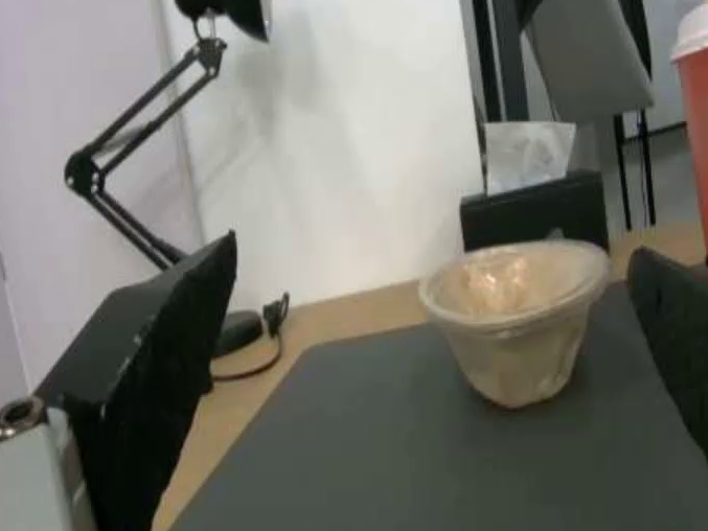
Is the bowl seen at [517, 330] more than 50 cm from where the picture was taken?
No
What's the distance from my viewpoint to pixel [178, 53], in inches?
38.4
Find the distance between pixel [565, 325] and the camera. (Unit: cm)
33.2
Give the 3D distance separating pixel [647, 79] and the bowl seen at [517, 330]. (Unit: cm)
167.1
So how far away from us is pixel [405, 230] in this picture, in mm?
903
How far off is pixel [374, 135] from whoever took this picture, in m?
0.898
